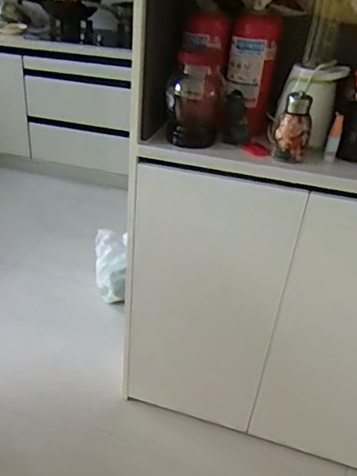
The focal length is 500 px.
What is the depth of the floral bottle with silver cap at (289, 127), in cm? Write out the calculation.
Edge pixels: (296, 92), (287, 162)
True size ≈ 15.3 cm
Size in pixels = √((296 − 287)² + (162 − 92)²) = 71 px
Distance from the camera = focal length × true size ÷ size in pixels = 500 × 15.3 ÷ 71 = 107.7 cm
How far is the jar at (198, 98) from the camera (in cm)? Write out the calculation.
Edge pixels: (199, 48), (188, 148)
True size ≈ 23.6 cm
Size in pixels = √((199 − 188)² + (148 − 48)²) = 101 px
Distance from the camera = focal length × true size ÷ size in pixels = 500 × 23.6 ÷ 101 = 116.8 cm
